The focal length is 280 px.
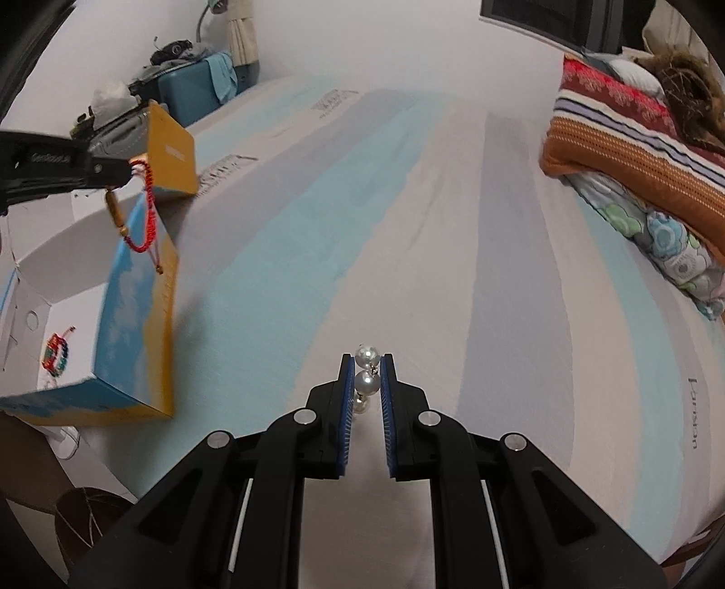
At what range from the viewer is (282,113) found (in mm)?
732

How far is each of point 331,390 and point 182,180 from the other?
450 millimetres

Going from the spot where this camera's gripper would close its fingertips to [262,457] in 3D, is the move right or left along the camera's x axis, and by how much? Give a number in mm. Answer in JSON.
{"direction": "left", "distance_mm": 28}

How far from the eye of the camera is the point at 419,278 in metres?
0.33

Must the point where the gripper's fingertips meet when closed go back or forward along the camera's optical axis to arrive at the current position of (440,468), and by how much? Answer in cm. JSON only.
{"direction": "back", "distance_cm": 7.3}

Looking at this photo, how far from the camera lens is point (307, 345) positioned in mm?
265

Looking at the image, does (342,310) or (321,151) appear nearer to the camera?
(342,310)

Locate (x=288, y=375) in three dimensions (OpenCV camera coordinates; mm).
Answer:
(-76, 75, 245)

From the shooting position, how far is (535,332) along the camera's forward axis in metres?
0.29

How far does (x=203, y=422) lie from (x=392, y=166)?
539 millimetres

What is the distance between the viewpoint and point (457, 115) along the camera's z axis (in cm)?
76.8

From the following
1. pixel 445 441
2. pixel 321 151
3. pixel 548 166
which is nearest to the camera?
pixel 445 441

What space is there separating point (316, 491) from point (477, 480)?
18.9 cm

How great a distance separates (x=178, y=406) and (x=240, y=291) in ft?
0.49

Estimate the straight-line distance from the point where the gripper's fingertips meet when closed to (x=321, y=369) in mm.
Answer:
135

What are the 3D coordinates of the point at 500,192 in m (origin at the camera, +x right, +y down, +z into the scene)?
(0.272, -0.214, 0.509)

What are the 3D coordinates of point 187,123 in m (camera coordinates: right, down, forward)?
(-0.724, -0.682, 0.770)

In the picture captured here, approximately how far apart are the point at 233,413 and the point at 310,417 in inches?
7.51

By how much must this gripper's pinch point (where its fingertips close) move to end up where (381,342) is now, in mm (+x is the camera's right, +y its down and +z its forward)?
(10, 11, 143)

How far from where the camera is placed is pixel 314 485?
0.18 meters

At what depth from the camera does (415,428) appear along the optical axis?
0.07 meters

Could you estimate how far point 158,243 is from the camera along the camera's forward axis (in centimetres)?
26.1

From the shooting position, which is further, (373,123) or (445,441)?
(373,123)

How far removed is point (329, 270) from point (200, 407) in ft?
0.69

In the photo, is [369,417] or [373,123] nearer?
[369,417]

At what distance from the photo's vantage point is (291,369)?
249 millimetres

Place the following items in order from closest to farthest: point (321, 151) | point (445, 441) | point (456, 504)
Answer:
1. point (456, 504)
2. point (445, 441)
3. point (321, 151)
